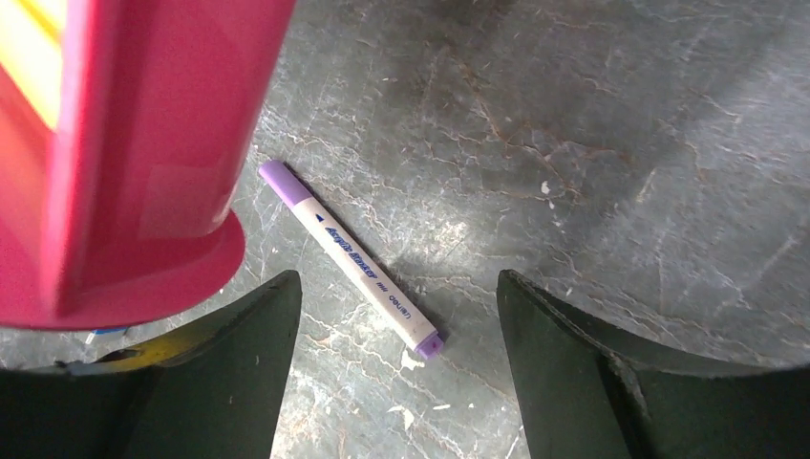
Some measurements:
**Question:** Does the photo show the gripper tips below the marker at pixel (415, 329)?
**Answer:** No.

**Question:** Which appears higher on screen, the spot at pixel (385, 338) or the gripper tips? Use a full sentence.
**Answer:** The gripper tips are higher in the picture.

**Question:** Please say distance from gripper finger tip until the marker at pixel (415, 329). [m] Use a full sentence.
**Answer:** The gap between the jaw tips and the marker at pixel (415, 329) is about 0.029 meters.

